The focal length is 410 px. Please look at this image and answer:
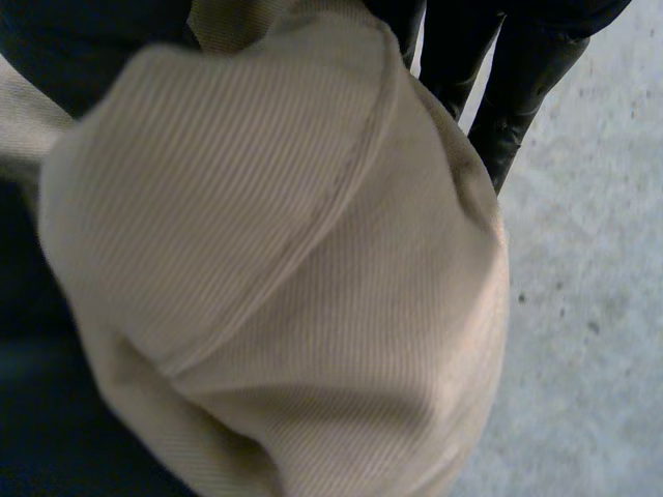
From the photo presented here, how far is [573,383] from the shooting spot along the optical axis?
0.42m

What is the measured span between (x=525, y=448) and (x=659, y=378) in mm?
149

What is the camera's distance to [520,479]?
0.43 metres

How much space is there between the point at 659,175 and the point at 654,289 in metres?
0.12

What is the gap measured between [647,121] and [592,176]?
7.5 cm

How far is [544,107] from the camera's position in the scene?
0.45m

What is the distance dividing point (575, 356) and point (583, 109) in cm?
26.4

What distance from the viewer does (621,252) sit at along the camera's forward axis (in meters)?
0.42

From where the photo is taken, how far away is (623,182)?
0.42 m

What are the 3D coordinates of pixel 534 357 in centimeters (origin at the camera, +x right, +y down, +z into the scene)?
(22.2, 12.1, 43.7)

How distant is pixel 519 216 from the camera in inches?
17.62

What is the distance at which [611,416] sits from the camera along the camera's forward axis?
0.41 meters

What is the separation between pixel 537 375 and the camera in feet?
1.43

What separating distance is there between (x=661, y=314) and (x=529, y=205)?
0.17 metres

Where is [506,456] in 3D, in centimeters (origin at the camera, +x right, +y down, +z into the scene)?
(19.4, 23.0, 44.1)

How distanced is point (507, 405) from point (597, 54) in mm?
391

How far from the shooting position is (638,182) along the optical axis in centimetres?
41.6

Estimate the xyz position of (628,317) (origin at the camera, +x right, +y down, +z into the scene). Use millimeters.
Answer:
(307, 74, 413)
